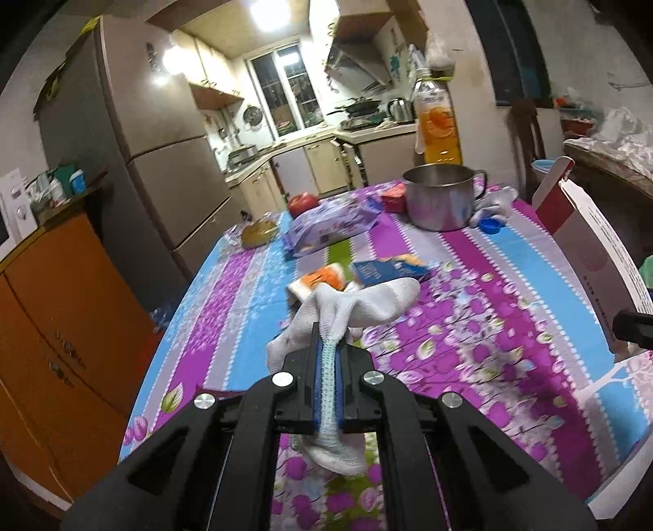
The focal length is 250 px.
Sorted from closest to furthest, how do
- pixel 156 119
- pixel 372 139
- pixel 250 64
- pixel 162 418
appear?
pixel 162 418, pixel 156 119, pixel 372 139, pixel 250 64

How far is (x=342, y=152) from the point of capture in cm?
176.1

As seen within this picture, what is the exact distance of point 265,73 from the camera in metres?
2.602

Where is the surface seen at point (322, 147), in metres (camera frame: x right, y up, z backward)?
(-0.076, 1.451, -2.731)

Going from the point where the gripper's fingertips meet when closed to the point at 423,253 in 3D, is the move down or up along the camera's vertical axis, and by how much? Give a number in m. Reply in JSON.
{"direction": "up", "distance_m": 0.060}

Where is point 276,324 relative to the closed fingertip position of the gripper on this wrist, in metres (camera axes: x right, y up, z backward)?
(-0.074, -0.042, -0.212)

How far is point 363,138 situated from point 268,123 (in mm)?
2149

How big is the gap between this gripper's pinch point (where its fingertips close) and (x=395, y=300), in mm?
42

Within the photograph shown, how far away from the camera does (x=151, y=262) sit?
759 millimetres

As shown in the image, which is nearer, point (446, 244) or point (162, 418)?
point (162, 418)

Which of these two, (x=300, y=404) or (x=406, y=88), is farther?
(x=406, y=88)

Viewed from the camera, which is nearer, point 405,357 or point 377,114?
point 405,357

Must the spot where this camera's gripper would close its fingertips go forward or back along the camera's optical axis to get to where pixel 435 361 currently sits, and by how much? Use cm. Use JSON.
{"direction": "forward", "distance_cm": 9.6}

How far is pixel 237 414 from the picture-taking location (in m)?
0.066

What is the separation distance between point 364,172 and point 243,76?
256.9 centimetres

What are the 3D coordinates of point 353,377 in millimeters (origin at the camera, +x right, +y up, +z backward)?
(9, -38, -83)

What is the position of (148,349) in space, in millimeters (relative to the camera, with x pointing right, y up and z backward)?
(-678, -300, -723)

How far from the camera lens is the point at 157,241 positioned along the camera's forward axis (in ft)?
2.364

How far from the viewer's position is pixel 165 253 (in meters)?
0.745

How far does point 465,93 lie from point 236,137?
291.1 centimetres

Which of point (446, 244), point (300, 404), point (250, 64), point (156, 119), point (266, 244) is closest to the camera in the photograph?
point (300, 404)

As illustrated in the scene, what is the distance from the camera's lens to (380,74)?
5.503ft

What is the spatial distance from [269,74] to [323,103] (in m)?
0.905

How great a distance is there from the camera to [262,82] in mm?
2677

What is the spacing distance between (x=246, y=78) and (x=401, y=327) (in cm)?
368.5

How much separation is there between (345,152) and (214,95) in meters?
1.569

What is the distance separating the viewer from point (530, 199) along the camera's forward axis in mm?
1202
